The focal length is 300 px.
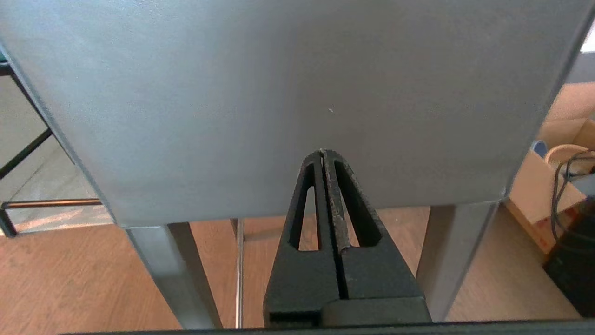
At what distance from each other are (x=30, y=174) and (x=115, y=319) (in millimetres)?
814

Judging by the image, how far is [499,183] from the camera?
26.6 cm

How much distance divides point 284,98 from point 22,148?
4.609 feet

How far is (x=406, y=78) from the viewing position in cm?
19.7

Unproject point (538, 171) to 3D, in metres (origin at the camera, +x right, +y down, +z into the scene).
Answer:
(0.624, 0.010, 0.775)

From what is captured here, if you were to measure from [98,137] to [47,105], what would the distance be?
3.5 cm

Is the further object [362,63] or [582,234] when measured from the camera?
[582,234]

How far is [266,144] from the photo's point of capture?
0.223 meters

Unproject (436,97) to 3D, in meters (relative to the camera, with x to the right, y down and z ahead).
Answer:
(0.095, -0.049, 0.207)

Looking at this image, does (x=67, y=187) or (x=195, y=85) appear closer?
(x=195, y=85)

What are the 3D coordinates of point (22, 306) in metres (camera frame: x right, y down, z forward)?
(-0.721, 0.360, 0.767)

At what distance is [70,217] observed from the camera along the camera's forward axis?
3.279 ft

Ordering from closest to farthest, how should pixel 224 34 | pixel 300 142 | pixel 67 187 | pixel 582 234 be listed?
1. pixel 224 34
2. pixel 300 142
3. pixel 582 234
4. pixel 67 187

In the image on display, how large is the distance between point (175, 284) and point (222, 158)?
19.5 cm

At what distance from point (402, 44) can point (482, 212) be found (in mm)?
204

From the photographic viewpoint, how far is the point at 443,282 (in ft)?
1.221

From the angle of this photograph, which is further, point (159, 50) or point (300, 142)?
point (300, 142)

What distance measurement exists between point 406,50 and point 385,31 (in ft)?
0.063

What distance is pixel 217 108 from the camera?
20.2cm

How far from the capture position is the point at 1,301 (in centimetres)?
77.9

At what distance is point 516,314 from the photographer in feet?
2.314

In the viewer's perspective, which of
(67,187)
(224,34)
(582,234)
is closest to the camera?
(224,34)

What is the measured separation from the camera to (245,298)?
0.766 metres
